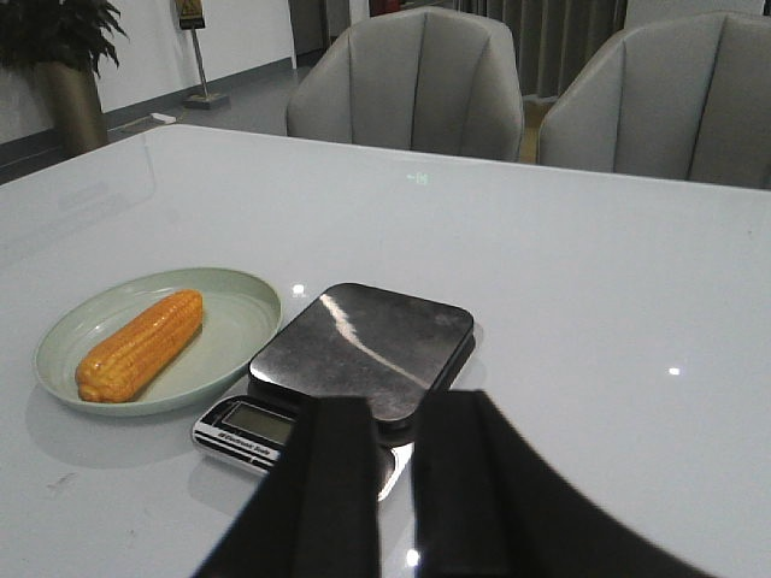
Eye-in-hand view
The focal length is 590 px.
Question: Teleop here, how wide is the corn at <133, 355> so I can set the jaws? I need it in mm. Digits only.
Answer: 45

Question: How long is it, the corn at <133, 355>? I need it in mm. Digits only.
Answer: 130

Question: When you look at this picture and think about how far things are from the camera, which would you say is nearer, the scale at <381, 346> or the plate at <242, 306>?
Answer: scale

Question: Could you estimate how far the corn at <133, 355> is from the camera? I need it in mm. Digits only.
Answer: 449

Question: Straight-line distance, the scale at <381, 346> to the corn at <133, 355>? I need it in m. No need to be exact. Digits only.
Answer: 0.19

